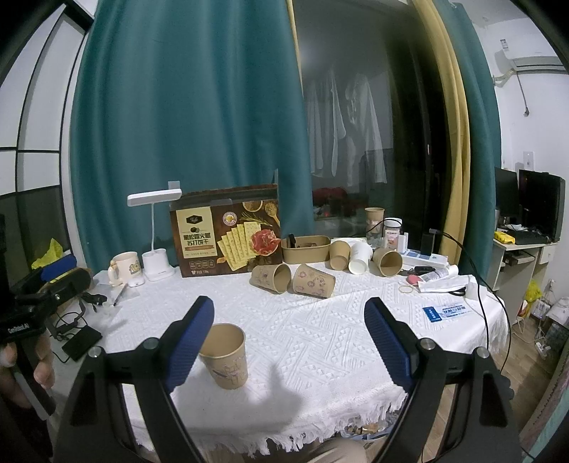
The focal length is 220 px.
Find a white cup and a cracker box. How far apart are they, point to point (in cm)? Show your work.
White cup: at (360, 253), depth ≈ 60.5 cm
Cracker box: at (224, 232), depth ≈ 62.9 cm
Offset in the image plane ≈ 40.1 cm
Depth offset = 62.9 − 60.5 = 2.4 cm
Total distance = √(offset in the image plane² + depth offset²) = √(40.1² + 2.4²) = 40.2 cm
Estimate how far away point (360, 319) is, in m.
0.410
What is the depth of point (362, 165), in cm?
143.3
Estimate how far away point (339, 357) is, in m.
0.319
